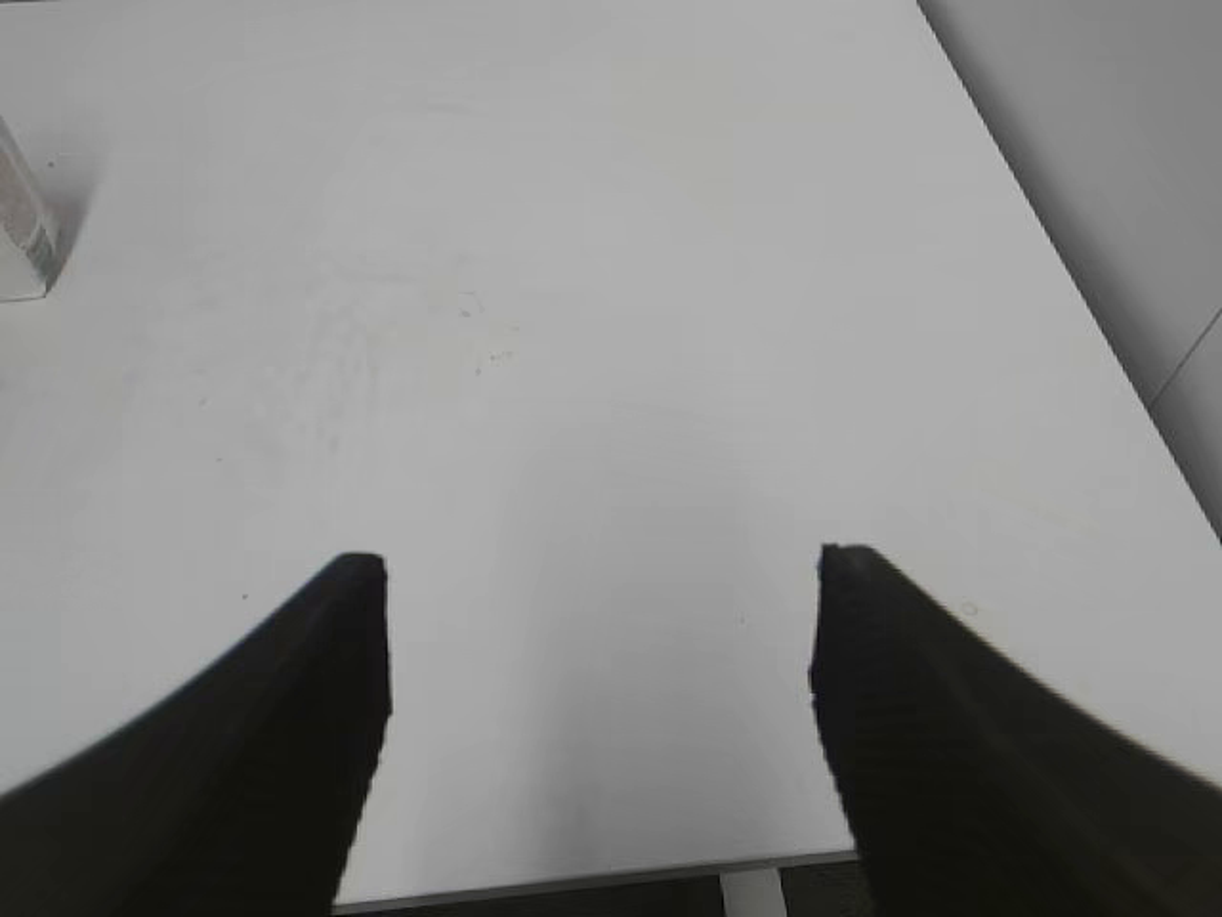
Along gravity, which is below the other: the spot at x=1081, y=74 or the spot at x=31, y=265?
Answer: The spot at x=31, y=265
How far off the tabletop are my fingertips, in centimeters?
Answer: 23.4 cm
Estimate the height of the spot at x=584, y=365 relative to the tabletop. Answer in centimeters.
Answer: 0.0 cm
